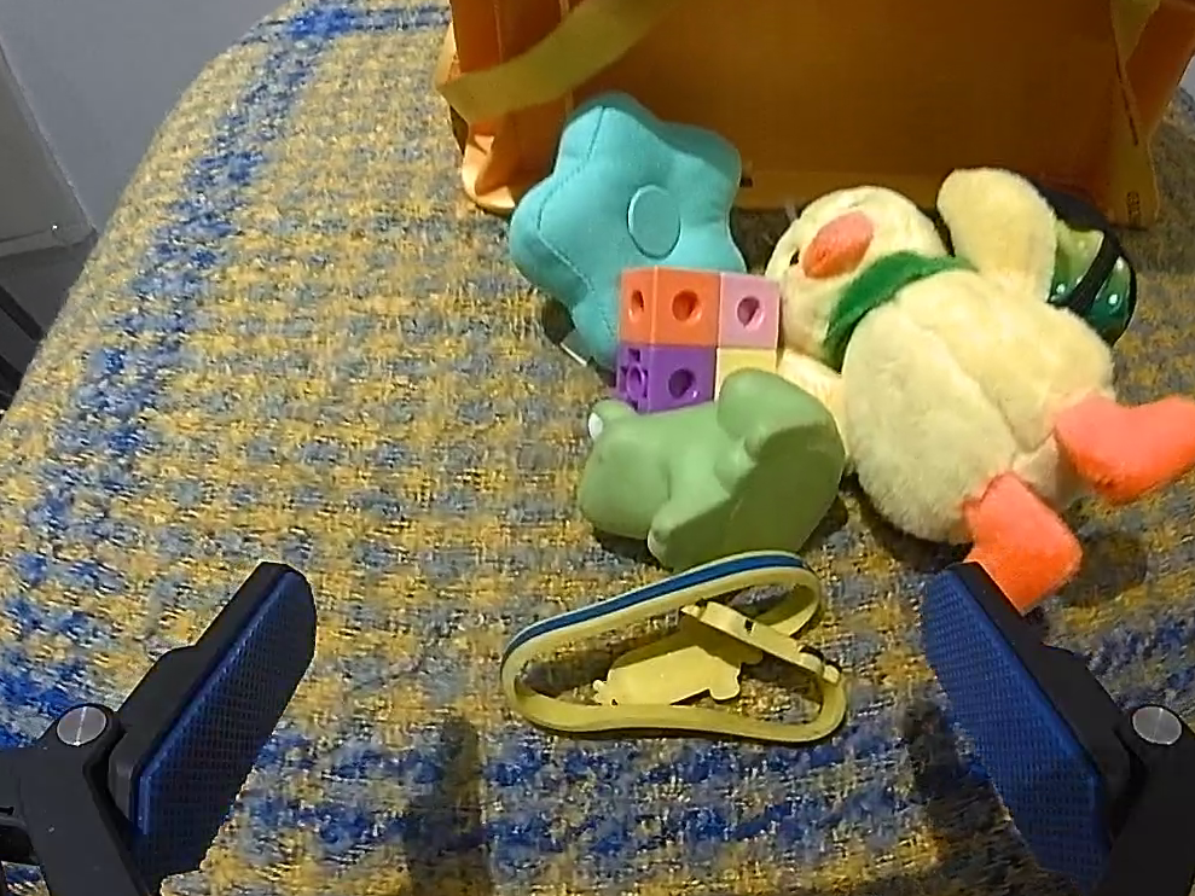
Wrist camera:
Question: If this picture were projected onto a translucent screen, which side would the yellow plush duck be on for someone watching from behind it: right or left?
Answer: Left.

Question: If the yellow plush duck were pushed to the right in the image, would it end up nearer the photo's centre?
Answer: No.

